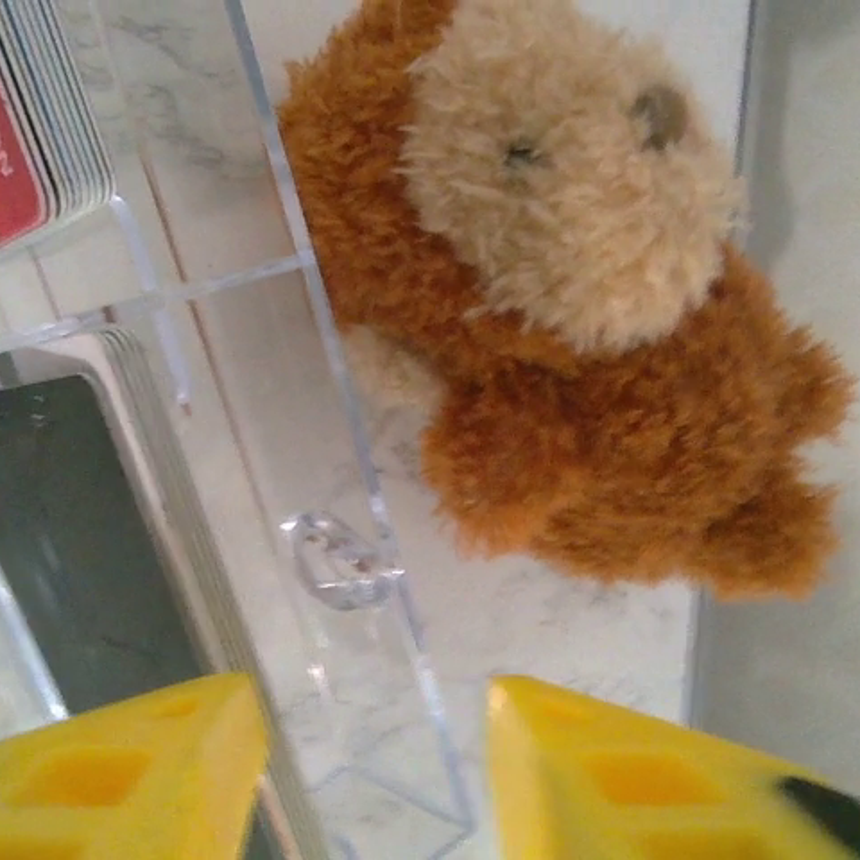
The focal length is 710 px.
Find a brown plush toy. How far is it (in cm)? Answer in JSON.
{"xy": [516, 180], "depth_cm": 13.8}
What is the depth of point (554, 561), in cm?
20.8
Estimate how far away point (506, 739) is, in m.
0.08
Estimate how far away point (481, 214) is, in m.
0.14
